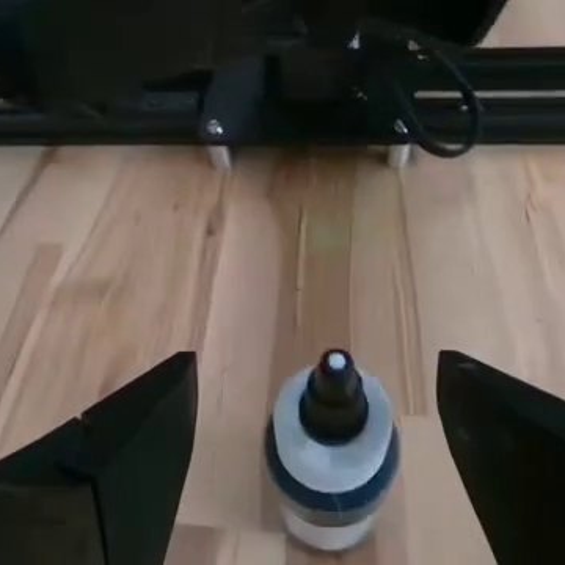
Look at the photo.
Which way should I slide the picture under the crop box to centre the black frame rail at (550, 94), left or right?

left

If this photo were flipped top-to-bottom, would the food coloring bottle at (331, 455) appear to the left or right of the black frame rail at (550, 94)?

left

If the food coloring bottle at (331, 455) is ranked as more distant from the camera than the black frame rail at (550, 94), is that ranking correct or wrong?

wrong

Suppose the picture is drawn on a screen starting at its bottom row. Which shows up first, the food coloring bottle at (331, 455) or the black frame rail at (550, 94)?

the food coloring bottle

